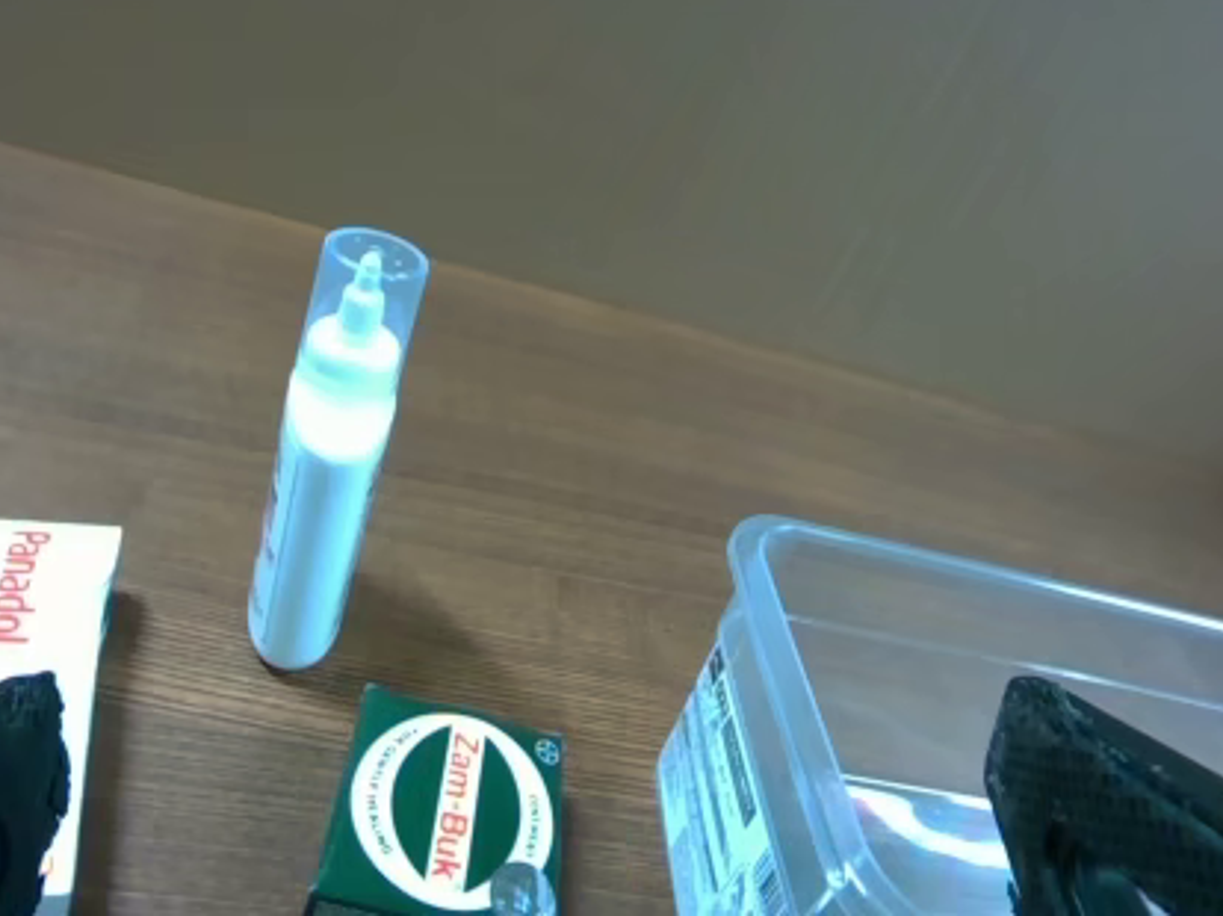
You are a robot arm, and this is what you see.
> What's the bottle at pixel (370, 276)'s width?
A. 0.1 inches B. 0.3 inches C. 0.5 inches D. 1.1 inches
D. 1.1 inches
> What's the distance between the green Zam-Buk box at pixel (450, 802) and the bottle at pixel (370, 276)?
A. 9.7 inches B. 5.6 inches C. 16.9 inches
B. 5.6 inches
